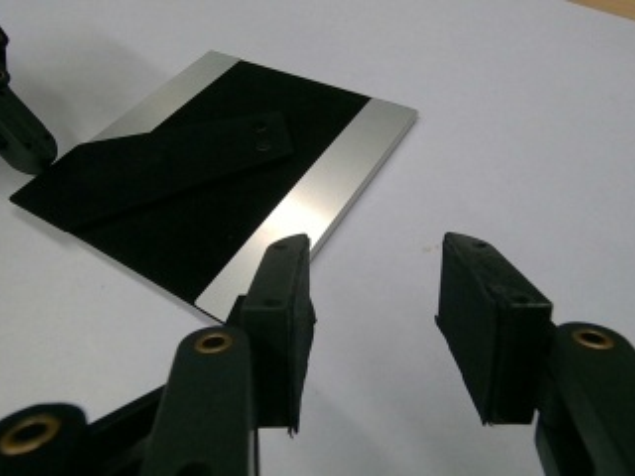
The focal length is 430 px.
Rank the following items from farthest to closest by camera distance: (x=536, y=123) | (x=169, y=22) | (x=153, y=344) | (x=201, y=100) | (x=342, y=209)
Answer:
(x=169, y=22) > (x=201, y=100) > (x=536, y=123) > (x=342, y=209) > (x=153, y=344)

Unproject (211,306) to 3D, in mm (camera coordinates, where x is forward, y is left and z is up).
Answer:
(186, 45, -29)

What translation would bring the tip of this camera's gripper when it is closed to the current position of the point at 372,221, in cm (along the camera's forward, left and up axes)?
(9.5, -1.2, 1.5)

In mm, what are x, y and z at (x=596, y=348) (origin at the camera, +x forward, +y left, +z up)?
(62, -42, -16)

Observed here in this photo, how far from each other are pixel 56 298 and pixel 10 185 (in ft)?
0.294

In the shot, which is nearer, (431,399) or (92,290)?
(431,399)

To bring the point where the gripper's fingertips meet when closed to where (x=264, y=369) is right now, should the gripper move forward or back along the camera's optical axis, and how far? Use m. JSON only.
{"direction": "back", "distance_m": 0.037}

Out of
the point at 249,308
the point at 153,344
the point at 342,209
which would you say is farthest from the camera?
the point at 342,209

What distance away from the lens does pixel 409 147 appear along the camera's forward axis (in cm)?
23.6

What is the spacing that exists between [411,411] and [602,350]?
10.4cm

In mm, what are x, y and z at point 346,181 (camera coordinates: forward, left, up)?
(223, -15, 29)

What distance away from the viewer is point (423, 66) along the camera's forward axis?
0.281 m

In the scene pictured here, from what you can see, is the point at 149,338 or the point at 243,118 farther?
the point at 243,118

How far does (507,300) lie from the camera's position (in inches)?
2.73

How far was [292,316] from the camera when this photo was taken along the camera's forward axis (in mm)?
74

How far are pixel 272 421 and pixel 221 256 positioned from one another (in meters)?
0.131

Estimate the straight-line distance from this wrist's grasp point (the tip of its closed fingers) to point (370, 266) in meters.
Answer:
0.081

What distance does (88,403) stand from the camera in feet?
0.551

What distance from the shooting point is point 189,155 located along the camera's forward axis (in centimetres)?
23.8

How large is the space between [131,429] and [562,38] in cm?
34.3

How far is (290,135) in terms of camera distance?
24.5 cm

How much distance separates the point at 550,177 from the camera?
215 mm

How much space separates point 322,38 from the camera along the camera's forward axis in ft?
1.020

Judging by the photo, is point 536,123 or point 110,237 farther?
point 536,123

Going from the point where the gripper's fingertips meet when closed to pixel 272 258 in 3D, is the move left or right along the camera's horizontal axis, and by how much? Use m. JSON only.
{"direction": "left", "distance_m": 0.024}

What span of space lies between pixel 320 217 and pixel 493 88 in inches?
5.75

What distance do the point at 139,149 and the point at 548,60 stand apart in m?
0.262
